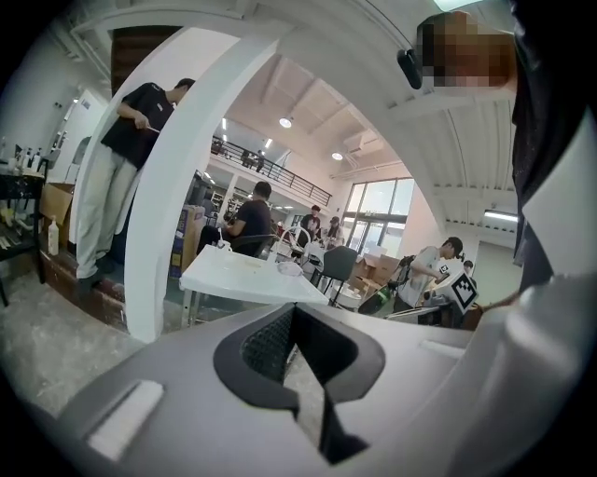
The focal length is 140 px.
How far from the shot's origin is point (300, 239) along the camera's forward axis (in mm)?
3665

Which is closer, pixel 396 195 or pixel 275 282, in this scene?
pixel 275 282

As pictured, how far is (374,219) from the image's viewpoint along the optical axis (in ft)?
18.38

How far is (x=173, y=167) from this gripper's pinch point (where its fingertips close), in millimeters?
870

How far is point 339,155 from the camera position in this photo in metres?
5.98

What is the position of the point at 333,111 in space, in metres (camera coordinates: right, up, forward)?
(1.496, 5.075, 4.518)

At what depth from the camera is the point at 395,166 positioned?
187.62 inches

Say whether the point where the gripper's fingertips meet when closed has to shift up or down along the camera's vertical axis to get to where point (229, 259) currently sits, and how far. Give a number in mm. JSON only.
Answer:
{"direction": "down", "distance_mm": 91}

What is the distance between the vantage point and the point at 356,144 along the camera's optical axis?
4.84 m

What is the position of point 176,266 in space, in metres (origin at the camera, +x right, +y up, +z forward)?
(-1.051, -0.274, 1.003)

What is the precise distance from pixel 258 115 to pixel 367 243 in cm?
731.9

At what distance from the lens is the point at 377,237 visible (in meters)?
5.31

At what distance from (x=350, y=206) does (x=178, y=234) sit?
7.32m

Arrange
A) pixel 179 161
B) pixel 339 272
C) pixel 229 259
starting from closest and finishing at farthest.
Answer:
pixel 179 161, pixel 229 259, pixel 339 272

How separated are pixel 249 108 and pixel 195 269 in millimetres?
7147

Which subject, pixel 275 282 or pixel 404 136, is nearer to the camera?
pixel 275 282

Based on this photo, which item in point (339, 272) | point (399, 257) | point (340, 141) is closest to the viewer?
point (339, 272)

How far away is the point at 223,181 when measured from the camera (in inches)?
231.19

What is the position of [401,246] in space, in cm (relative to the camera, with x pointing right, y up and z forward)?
(355.6, -36.0, 412.9)

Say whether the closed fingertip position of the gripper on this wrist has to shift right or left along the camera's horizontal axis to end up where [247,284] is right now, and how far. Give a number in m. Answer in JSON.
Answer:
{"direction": "left", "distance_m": 0.231}

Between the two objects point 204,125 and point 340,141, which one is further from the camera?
point 340,141

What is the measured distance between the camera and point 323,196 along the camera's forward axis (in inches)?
298.95

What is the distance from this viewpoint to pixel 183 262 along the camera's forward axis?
3.375ft

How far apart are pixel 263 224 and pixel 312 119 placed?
20.953 ft

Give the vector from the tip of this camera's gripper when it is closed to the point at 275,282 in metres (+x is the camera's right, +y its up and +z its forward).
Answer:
(-0.123, -0.206, 0.639)

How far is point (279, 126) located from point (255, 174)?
8.168 ft

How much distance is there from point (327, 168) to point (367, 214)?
3.27 metres
